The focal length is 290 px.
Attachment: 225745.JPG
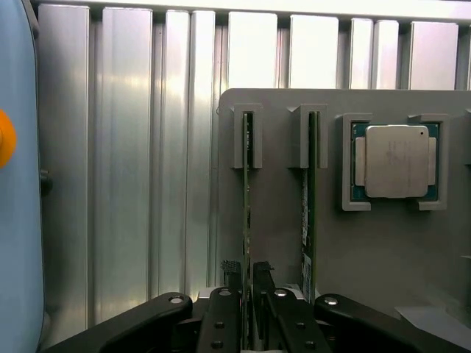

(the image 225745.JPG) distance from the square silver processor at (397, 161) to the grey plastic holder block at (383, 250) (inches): 2.3
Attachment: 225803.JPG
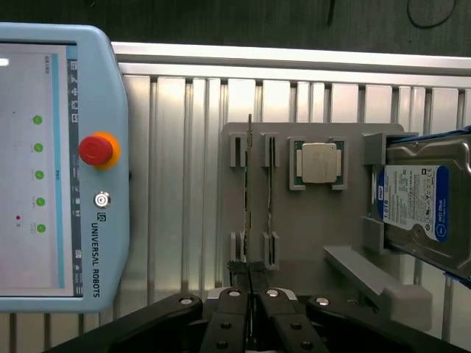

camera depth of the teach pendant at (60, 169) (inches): 11.6
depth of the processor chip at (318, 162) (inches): 12.4
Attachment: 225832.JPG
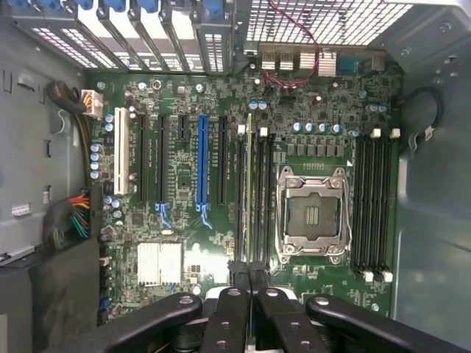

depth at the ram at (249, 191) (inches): 11.7
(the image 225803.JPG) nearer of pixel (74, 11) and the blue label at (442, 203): blue label at (442, 203)
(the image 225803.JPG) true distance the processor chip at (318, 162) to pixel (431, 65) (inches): 7.2
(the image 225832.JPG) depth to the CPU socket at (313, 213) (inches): 12.0
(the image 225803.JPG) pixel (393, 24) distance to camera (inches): 47.3
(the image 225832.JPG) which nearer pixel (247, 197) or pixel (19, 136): pixel (19, 136)
